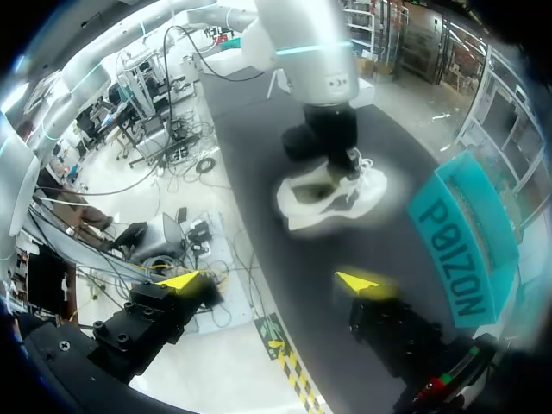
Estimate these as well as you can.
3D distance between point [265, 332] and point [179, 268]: 65.1 centimetres.
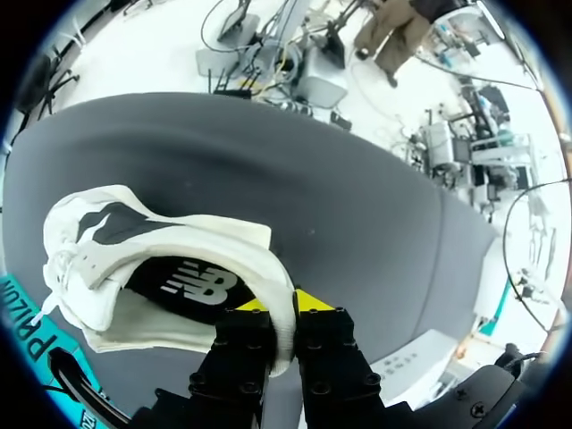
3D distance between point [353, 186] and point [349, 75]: 147.5 centimetres.
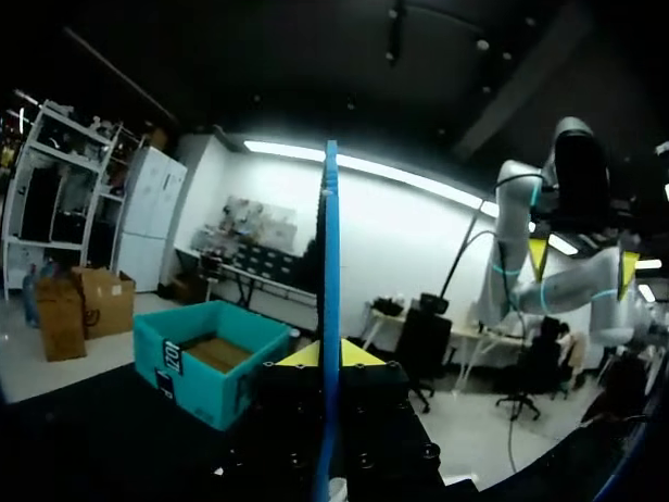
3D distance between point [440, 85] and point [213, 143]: 328.3 centimetres.
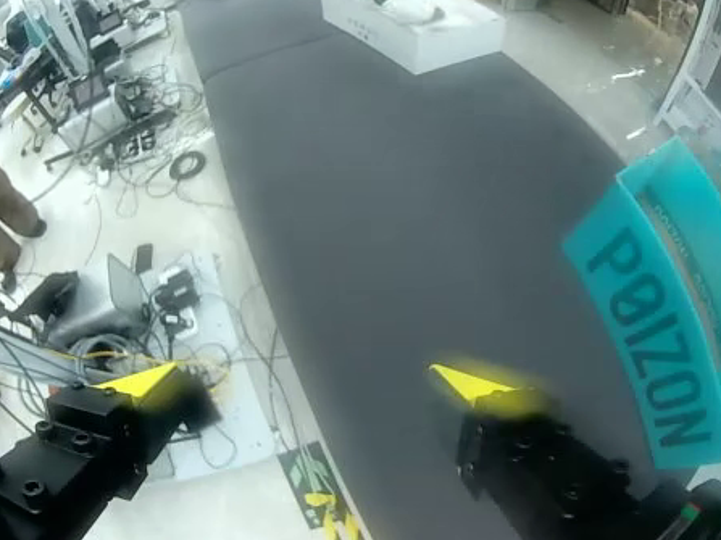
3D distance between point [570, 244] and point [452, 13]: 61.0 centimetres.
